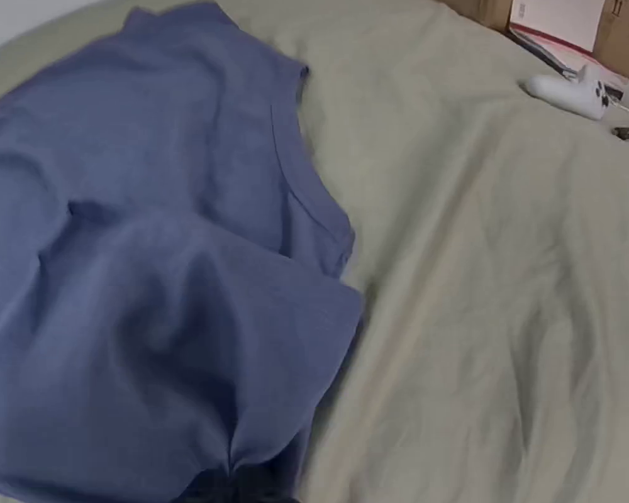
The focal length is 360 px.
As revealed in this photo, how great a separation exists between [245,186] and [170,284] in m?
0.080

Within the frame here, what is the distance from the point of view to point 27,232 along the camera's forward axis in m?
0.171

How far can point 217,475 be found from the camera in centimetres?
8.7

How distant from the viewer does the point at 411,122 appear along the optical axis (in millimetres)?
254

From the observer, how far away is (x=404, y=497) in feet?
0.367

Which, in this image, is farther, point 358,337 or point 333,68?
point 333,68

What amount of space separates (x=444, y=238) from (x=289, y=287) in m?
0.092

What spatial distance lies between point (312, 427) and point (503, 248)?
0.467 feet

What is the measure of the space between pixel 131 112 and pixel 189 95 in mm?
47

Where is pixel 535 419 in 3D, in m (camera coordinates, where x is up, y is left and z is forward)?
(-0.067, -0.105, 0.133)

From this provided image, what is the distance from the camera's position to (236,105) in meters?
0.250

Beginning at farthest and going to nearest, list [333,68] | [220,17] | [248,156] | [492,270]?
[220,17]
[333,68]
[248,156]
[492,270]

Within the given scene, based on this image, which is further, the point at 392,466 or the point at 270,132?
the point at 270,132

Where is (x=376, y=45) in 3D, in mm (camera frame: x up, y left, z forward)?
(219, -75, 347)

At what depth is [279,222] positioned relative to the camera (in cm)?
18.8

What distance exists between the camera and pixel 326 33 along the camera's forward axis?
0.368 meters

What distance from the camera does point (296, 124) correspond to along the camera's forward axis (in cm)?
23.8

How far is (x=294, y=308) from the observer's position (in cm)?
14.2

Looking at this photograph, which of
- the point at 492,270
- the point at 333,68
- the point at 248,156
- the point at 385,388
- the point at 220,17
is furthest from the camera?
the point at 220,17

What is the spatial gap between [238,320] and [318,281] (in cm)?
3.9

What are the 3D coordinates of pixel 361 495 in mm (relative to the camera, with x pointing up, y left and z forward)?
(-87, -22, 111)

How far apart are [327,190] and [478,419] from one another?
14.0 centimetres
